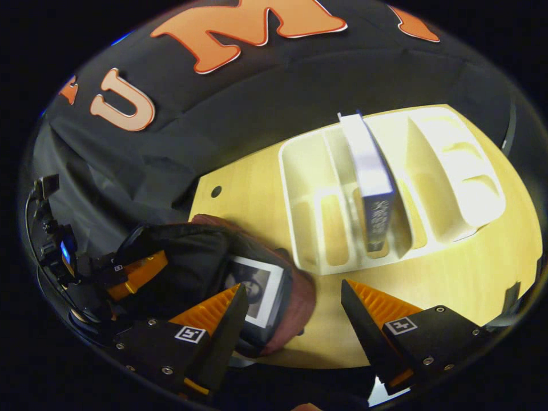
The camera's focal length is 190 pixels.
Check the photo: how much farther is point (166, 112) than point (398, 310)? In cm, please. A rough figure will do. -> Point (166, 112) is 33 centimeters farther back.
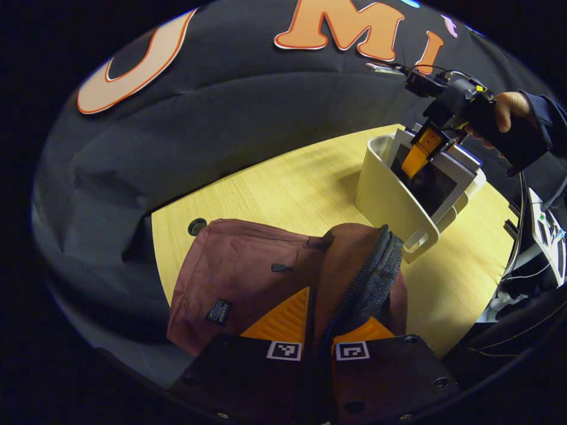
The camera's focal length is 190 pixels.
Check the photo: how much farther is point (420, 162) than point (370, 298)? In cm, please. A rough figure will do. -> Point (420, 162) is 13 centimeters farther back.
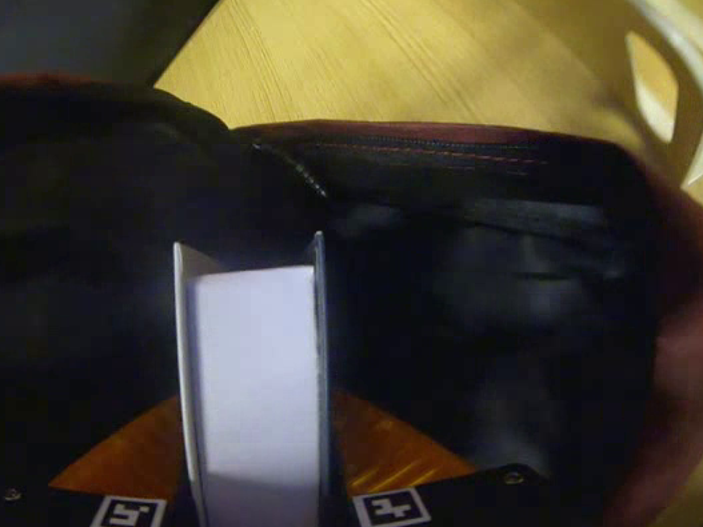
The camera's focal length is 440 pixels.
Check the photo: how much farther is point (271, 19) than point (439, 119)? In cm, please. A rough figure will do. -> Point (271, 19) is 10 centimeters farther back.
